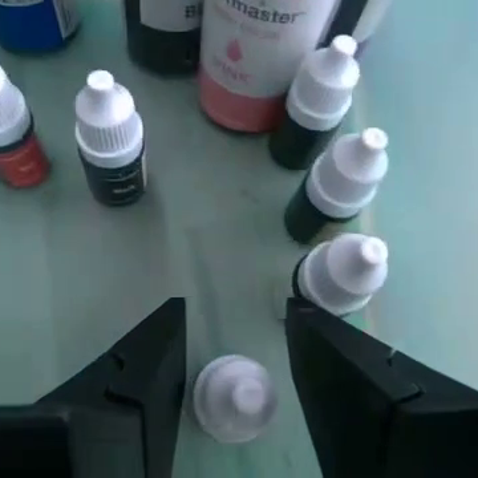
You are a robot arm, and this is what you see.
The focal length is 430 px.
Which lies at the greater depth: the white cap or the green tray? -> The green tray.
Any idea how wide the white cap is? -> 2.0 centimeters.
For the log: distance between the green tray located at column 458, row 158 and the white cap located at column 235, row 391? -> 13.4 centimeters.
